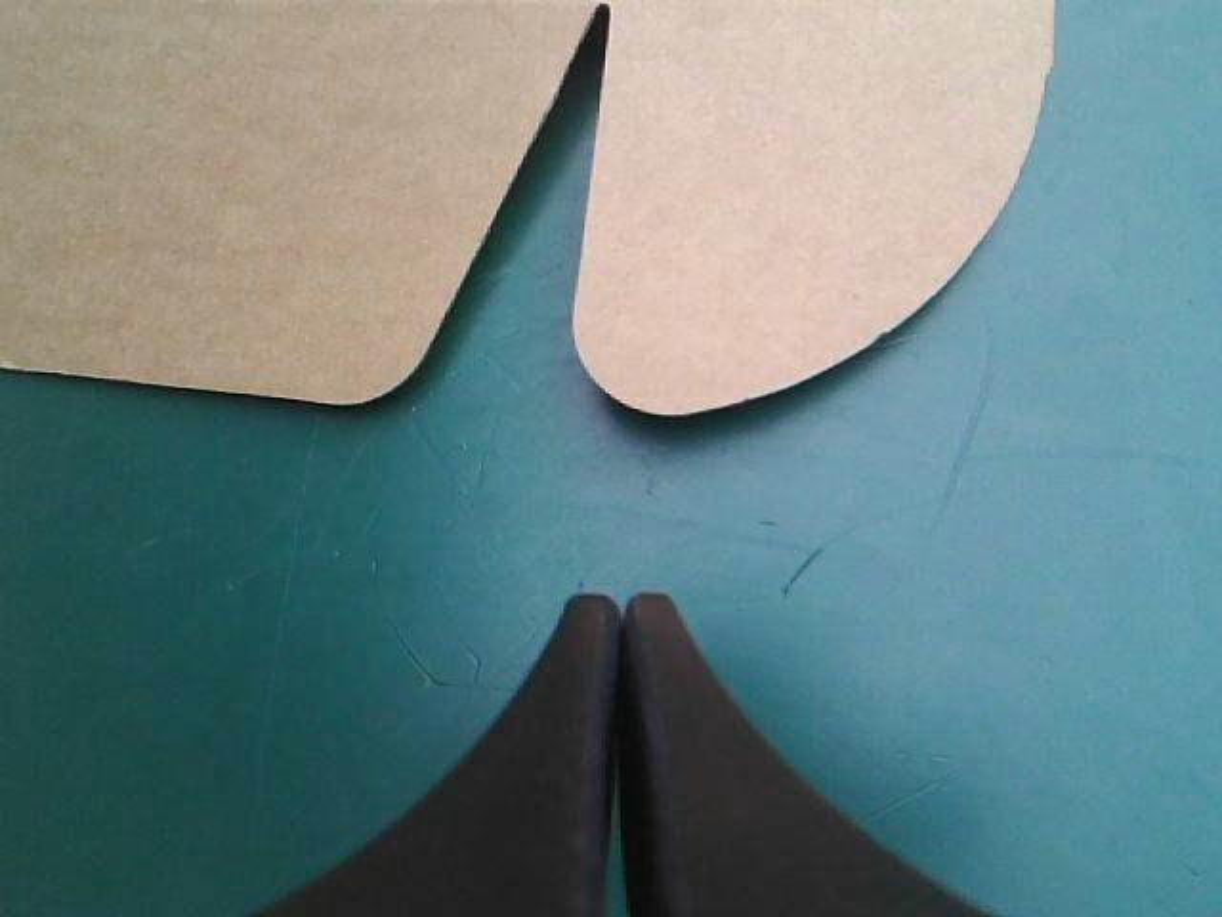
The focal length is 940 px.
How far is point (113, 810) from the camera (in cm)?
19.9
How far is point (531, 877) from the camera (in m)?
0.063
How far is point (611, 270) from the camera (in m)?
0.207
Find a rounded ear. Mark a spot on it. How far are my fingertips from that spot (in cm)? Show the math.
Where the fingertips would meet: at (619, 662), depth ~ 12.2 cm
Rounded ear: at (802, 213), depth ~ 20.4 cm
Forward = object depth - fingertip depth = 20.4 - 12.2 = 8.2 cm
Right of the fingertips ~ 4.0 cm
Down from the fingertips ~ -7.5 cm
Straight-line distance = sqrt(forward**2 + right**2 + down**2) = sqrt(8.2**2 + 4.0**2 + (-7.5)**2) = 11.8 cm
